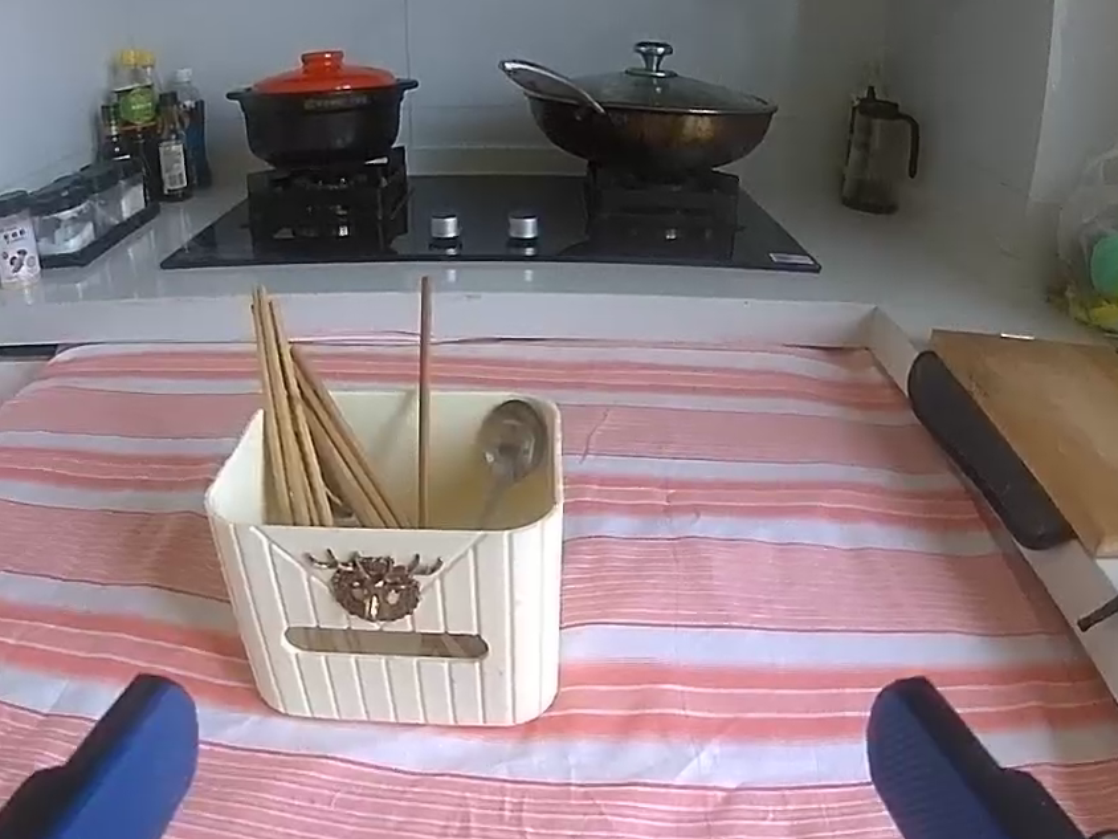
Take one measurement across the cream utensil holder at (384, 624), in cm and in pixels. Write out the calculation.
Physical size ≈ 15.6 cm
Edges: (220, 558), (560, 558)
Size in pixels = 560 − 220 = 340 px
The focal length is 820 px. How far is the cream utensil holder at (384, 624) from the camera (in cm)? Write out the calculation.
Distance from the camera = focal length × physical size ÷ size in pixels = 820 × 15.6 ÷ 340 = 37.6 cm
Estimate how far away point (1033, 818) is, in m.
0.072
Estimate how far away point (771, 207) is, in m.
1.132
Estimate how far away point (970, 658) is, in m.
0.430
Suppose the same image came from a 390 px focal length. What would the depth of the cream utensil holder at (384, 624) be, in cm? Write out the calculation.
Distance from the camera = focal length × physical size ÷ size in pixels = 390 × 15.6 ÷ 340 = 17.9 cm
